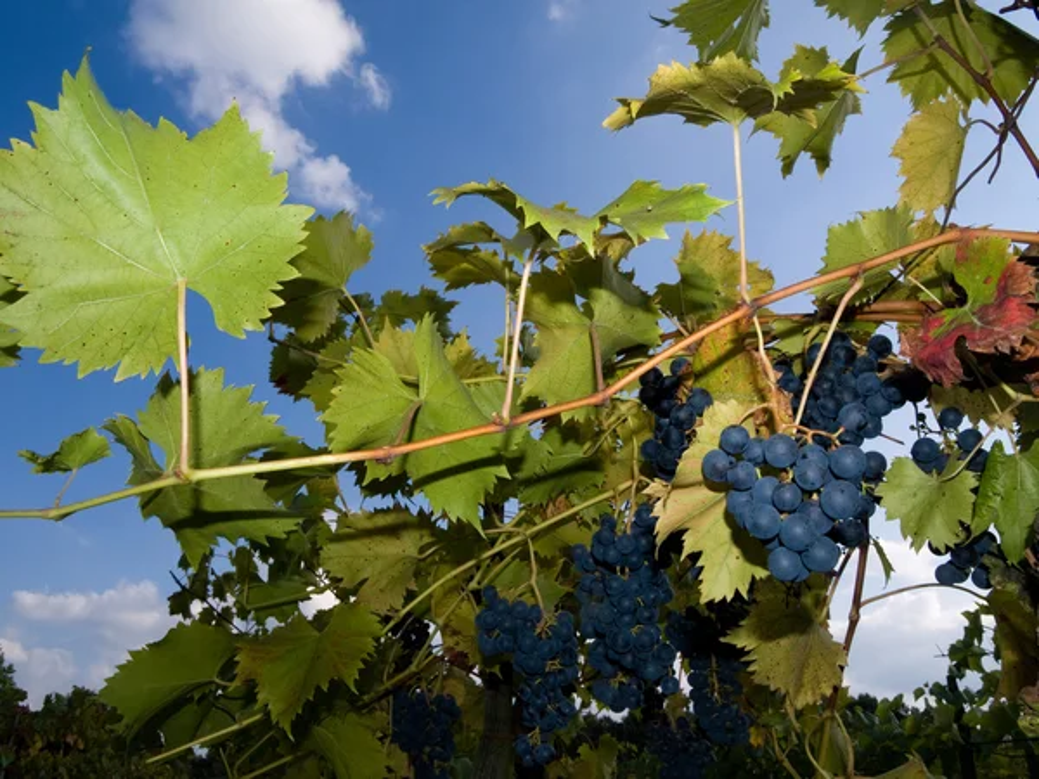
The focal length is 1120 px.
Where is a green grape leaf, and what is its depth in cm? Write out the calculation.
Location: (729, 94)
Endpoints: (617, 101), (858, 85)
Span in the image = √((858 − 617)² + (101 − 85)²) = 242 px
Actual span ≈ 13.7 cm
Depth = focal length × actual span ÷ span in the image = 1120 × 13.7 ÷ 242 = 63.4 cm
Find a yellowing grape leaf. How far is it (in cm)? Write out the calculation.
Location: (416, 421)
Endpoints: (352, 359), (487, 492)
Span in the image = √((487 − 352)² + (492 − 359)²) = 190 px
Actual span ≈ 12.3 cm
Depth = focal length × actual span ÷ span in the image = 1120 × 12.3 ÷ 190 = 72.5 cm
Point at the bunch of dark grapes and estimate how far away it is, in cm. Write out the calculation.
Location: (625, 611)
Endpoints: (612, 516), (632, 707)
Span in the image = √((632 − 612)² + (707 − 516)²) = 192 px
Actual span ≈ 14.4 cm
Depth = focal length × actual span ÷ span in the image = 1120 × 14.4 ÷ 192 = 84.0 cm
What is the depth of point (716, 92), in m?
0.631
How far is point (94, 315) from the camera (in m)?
0.645
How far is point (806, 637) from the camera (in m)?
0.789
